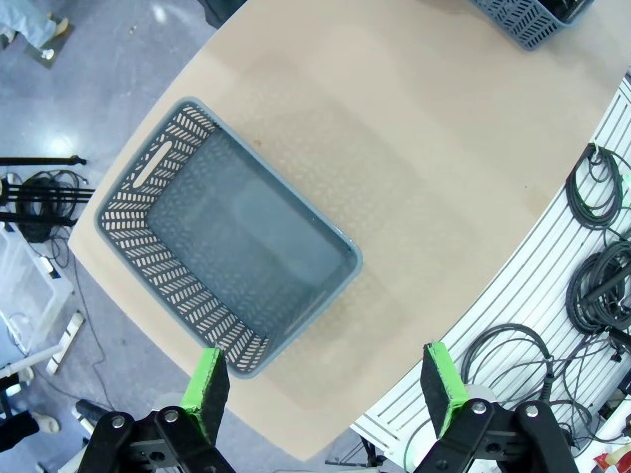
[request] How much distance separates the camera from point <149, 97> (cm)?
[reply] That's 142.0 centimeters.
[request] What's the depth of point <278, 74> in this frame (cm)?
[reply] The depth is 51.7 centimeters.
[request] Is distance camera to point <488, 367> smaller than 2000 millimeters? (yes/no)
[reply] yes
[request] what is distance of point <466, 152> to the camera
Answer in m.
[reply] It's roughly 0.502 meters from the lens.
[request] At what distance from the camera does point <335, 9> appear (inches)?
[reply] About 19.7 inches from the camera.
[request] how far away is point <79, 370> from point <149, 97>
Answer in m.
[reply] Estimated: 1.426 meters.
